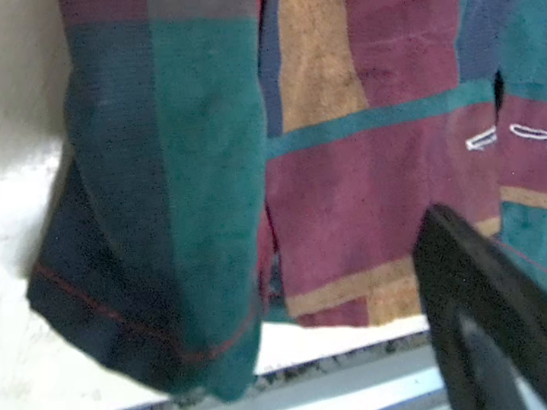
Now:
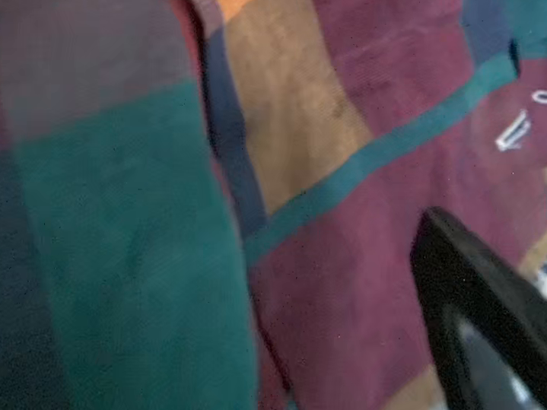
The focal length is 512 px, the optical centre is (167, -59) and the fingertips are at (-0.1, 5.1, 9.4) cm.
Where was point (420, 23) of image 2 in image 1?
[422, 35]
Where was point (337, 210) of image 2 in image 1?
[332, 146]
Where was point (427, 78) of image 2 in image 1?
[419, 76]
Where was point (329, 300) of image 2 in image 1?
[313, 200]
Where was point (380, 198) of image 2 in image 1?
[365, 149]
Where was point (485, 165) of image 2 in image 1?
[453, 155]
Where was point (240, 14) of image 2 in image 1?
out of view
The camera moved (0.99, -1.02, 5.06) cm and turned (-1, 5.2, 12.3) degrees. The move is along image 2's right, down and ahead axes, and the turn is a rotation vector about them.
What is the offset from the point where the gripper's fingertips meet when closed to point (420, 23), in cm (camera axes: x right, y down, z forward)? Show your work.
In image 1: (422, 35)
Lens distortion: small
With the camera's turn undone = (422, 35) rotated by (1, -5.2, -12.3) degrees = (379, -27)
Disparity in y = -27 - 23 = -50 px
Pixels from centre = -27 - (-59) = 32 px
Depth = (focal length · move down - pixels from centre · move ahead) / disparity = (512 · (-1.02) - 32 · 5.06) / (-50) = (-522.24 - 161.92) / (-50) = -684.16 / (-50) = 13.7 cm
Right of the camera = (x - centre x) · depth / focal length = (420 - 167) · 13.7 / 512 = 6.8 cm
Down from the camera = (y - centre y) · depth / focal length = (23 - (-59)) · 13.7 / 512 = 2.2 cm
From the fingertips = (right, down, depth) - fingertips = (6.8, 2.2, 13.7) - (-0.1, 5.1, 9.4) = (6.9, -2.9, 4.3) cm
Would the fingertips close on that exact spot? no
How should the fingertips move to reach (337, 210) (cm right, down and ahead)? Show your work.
In image 1: (332, 146)
Lens distortion: small
With the camera's turn undone = (332, 146) rotated by (1, -5.2, -12.3) degrees = (319, 97)
Disparity in y = 97 - 210 = -113 px
Pixels from centre = 97 - (-59) = 156 px
Depth = (focal length · move down - pixels from centre · move ahead) / disparity = (512 · (-1.02) - 156 · 5.06) / (-113) = (-522.24 - 789.36) / (-113) = -1311.6 / (-113) = 11.6 cm
Right of the camera ≈ 3.9 cm
Down from the camera ≈ 5.7 cm
From the fingertips = (right, down, depth) - fingertips = (3.9, 5.7, 11.6) - (-0.1, 5.1, 9.4) = (4.0, 0.6, 2.2) cm
Would the fingertips close on that exact spot? no
